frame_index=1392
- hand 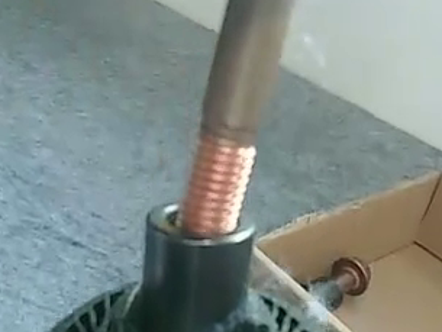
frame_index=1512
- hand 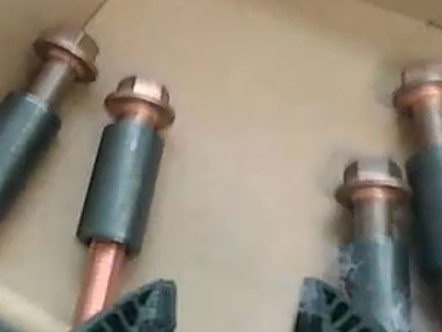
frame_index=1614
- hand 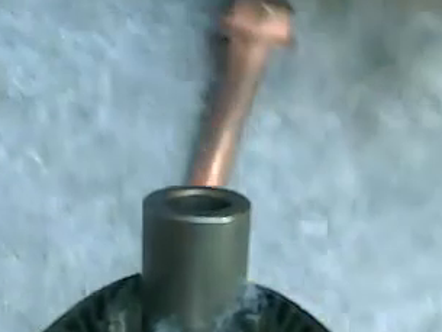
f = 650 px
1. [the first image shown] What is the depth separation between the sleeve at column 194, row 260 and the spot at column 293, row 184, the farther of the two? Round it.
13in.
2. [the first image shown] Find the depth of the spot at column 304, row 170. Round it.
The camera is 18in from the spot at column 304, row 170.
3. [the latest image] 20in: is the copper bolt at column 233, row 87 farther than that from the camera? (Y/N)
N
